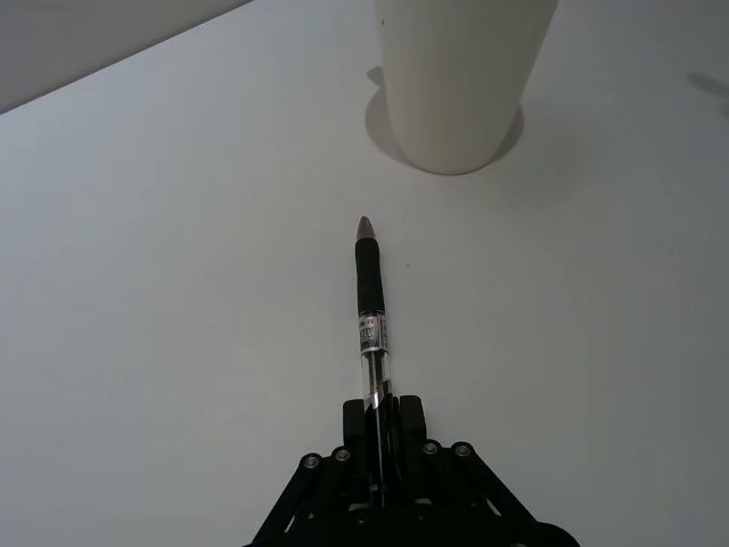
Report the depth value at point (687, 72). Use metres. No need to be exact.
Its depth is about 0.26 m.
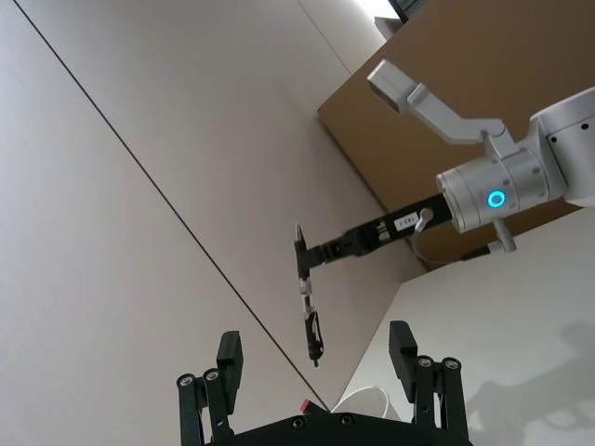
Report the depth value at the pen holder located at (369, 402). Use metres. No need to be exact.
Its depth is about 0.41 m.
